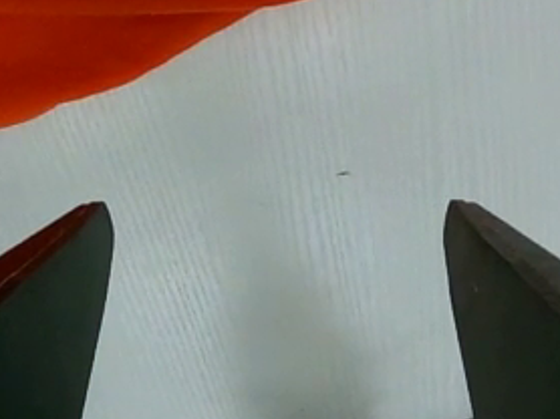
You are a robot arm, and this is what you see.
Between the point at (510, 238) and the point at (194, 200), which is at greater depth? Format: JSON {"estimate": "point at (194, 200)"}
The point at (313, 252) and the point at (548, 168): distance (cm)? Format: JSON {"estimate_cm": 11.6}
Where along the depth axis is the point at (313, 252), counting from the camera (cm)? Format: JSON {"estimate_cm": 36.1}
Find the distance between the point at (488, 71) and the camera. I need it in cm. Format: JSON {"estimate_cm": 32.7}
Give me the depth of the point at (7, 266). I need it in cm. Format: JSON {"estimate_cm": 11.2}
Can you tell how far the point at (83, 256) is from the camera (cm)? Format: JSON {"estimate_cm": 13.3}
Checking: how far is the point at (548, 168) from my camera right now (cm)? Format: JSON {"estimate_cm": 36.4}
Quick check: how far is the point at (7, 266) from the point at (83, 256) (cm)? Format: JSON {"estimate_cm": 2.2}
